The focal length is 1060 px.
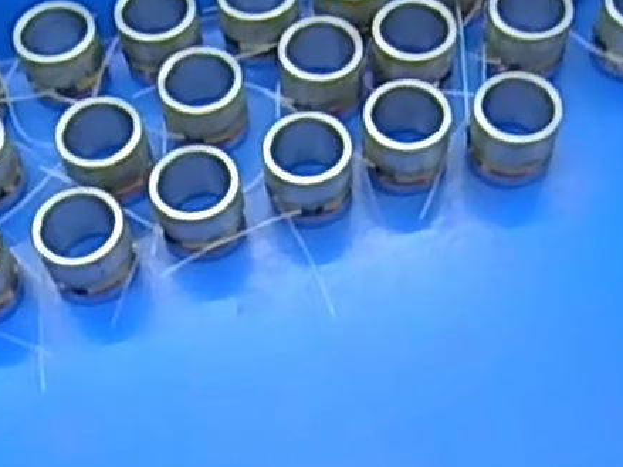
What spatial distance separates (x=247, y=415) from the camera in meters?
0.28

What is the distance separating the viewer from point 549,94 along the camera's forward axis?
0.992 ft

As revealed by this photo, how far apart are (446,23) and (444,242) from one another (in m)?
0.07

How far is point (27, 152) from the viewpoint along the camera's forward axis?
322 mm

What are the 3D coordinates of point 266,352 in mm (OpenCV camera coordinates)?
(-13, 33, 292)

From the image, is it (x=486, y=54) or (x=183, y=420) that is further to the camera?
(x=486, y=54)

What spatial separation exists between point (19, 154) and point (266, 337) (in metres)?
0.10

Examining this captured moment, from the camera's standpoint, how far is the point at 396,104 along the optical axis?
313 millimetres

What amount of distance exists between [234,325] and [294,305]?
0.058 feet

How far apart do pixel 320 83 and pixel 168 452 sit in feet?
0.38

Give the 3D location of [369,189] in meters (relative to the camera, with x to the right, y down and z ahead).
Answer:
(0.017, -0.013, 0.317)

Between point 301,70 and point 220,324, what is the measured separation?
8.0cm

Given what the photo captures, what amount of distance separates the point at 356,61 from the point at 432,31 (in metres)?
0.03

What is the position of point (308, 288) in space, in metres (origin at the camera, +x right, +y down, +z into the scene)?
(-0.001, 0.016, 0.300)

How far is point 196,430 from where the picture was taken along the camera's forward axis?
0.28 meters

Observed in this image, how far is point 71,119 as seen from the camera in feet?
0.99

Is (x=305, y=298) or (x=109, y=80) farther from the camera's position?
(x=109, y=80)

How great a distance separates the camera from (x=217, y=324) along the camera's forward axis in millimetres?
297

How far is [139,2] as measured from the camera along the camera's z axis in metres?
0.33

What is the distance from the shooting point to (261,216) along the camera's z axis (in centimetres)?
31.1
